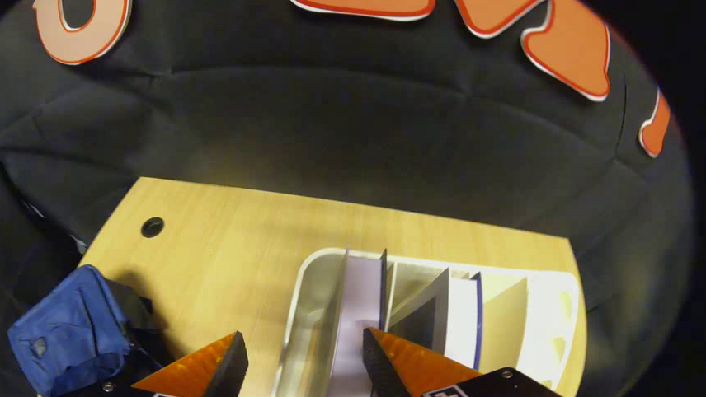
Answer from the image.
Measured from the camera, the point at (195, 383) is 0.07m away.
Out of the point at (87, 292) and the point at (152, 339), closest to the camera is the point at (87, 292).
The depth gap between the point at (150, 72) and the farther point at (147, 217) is 0.20m.
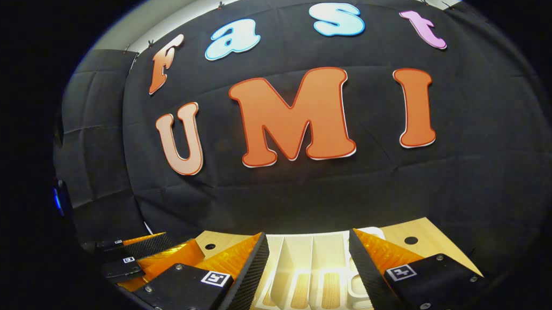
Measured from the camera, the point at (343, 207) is 0.53m away.
